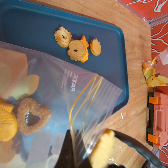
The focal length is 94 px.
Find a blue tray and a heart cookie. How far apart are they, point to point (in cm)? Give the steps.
Blue tray: pixel (28, 29), depth ≈ 16.9 cm
Heart cookie: pixel (33, 116), depth ≈ 15.5 cm
Difference in the image plane ≈ 14.3 cm
Depth difference = 16.9 - 15.5 = 1.4 cm
Straight-line distance = sqrt(difference in the image plane^2 + depth difference^2) = sqrt(14.3^2 + 1.4^2) = 14.4 cm
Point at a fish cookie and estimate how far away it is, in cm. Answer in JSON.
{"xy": [1, 116], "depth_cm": 12.8}
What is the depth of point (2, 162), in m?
0.14
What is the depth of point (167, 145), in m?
0.63
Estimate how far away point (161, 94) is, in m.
0.49
